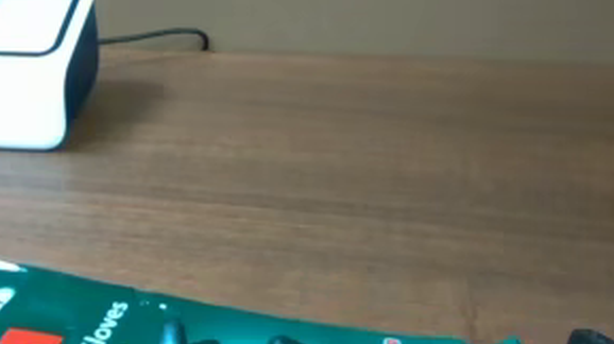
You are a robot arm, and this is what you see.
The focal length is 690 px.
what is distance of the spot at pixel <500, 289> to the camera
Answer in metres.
Approximately 0.372 metres.
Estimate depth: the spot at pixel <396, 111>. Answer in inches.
Approximately 20.9 inches.
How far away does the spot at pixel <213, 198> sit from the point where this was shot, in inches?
16.9 inches from the camera.
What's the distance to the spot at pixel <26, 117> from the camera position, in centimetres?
Maybe 45.2 centimetres.
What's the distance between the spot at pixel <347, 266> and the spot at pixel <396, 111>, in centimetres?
Around 18.2 centimetres, point to point.
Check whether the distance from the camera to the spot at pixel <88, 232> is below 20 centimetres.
No
